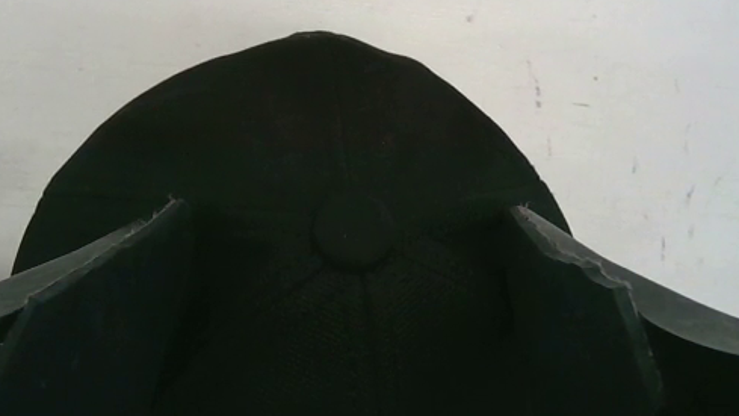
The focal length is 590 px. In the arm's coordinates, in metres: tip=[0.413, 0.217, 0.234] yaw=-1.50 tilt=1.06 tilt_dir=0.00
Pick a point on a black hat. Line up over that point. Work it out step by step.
Black hat: at (348, 372)
Where the gripper would land: (345, 221)
Error right in the picture ≈ 0.001 m
Error up in the picture ≈ -0.035 m
Picture right, in the arm's axes = (cos(yaw), sin(yaw)) = (cos(-1.50), sin(-1.50)) = (0.071, -0.997)
Picture up, in the arm's axes = (-sin(yaw), cos(yaw)) = (0.997, 0.071)
Move = error right · picture right + error up · picture up = 0.001 · (0.071, -0.997) + (-0.035) · (0.997, 0.071) = (-0.035, -0.003) m
Target = tip + move = (0.413, 0.217) + (-0.035, -0.003) = (0.378, 0.214) m
Length of the move = √((-0.035)² + (-0.003)²) = 0.035 m
Already lined up (within 0.02 m)? 0.035 ≥ 0.02, so no
